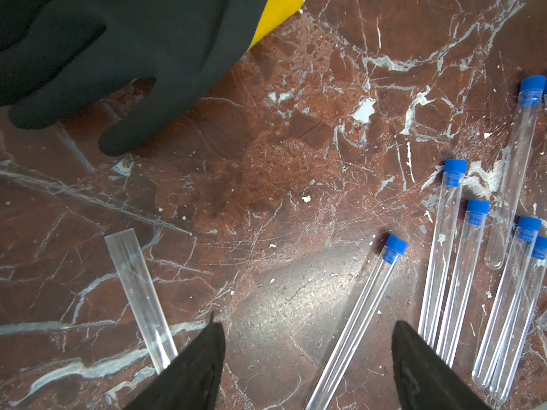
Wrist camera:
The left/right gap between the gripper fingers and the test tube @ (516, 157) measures 19.1 cm right.
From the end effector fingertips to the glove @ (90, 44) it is 16.8 cm.
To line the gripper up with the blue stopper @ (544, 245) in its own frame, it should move 22.3 cm right and 4.2 cm down.
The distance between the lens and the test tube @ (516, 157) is 20.9 cm.
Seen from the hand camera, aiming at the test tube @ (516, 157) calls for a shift up.
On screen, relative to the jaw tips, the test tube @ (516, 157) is higher.
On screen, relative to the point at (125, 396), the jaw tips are higher.
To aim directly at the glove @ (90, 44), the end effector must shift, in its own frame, up.
